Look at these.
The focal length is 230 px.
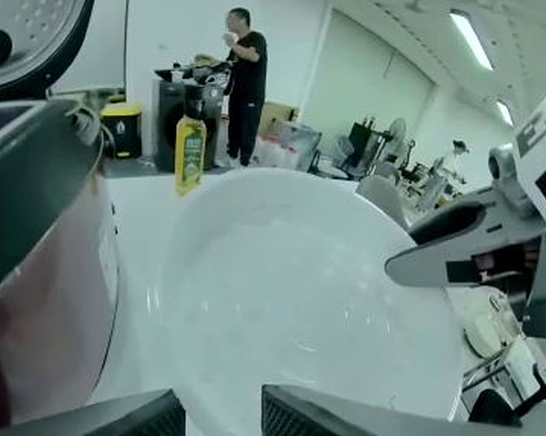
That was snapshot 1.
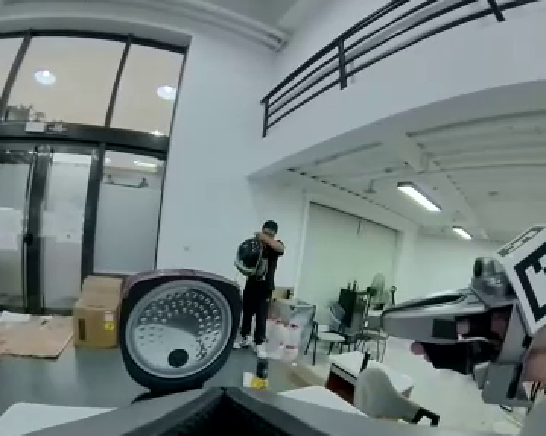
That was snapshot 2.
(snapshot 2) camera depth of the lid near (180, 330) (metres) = 0.40
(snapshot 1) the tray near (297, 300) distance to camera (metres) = 0.17
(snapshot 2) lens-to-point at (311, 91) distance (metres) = 2.79
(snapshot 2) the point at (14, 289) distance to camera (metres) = 1.74
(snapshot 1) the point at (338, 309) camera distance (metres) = 0.18
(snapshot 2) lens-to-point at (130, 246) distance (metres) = 2.75
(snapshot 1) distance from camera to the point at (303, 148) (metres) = 3.07
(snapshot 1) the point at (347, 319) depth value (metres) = 0.17
